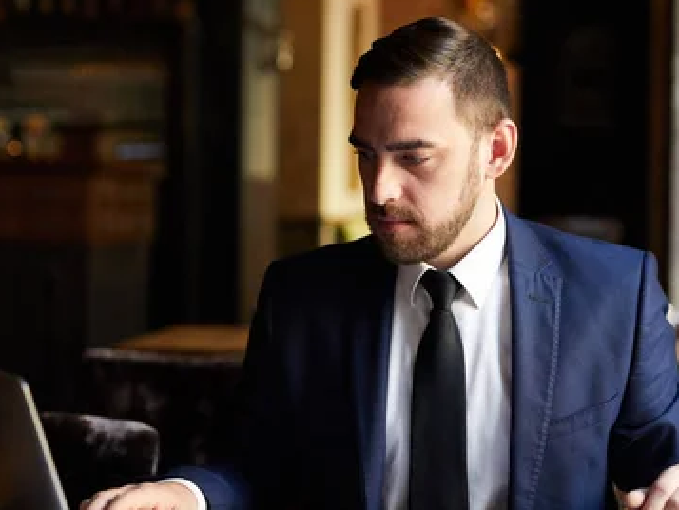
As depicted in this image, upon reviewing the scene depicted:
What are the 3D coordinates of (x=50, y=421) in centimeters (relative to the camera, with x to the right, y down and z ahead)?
(-44, 25, 206)

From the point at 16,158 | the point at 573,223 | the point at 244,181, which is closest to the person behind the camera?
the point at 573,223

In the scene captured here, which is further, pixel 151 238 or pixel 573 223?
pixel 151 238

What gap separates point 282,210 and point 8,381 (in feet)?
33.8

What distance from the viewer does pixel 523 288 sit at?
1.91 m

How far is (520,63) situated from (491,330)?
6008mm

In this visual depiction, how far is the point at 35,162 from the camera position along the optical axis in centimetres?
682

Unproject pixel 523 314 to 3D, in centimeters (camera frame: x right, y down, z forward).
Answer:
(25, 8, 190)

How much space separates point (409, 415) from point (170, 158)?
649cm

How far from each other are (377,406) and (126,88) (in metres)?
6.97

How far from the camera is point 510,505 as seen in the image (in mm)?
1857

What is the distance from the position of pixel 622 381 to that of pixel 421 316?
295mm

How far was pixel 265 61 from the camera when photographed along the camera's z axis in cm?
855

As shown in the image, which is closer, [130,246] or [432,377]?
[432,377]

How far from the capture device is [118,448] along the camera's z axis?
2017mm

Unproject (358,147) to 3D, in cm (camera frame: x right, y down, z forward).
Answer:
(2, -14, 179)

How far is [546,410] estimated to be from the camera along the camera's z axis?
1.88 metres

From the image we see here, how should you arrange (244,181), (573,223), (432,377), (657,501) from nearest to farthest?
(657,501) < (432,377) < (573,223) < (244,181)

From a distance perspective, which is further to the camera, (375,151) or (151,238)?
(151,238)

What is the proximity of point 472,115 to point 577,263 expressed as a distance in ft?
0.93

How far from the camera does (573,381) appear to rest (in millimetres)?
1900

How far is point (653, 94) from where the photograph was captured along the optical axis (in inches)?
284

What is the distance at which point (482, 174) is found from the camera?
6.21 feet
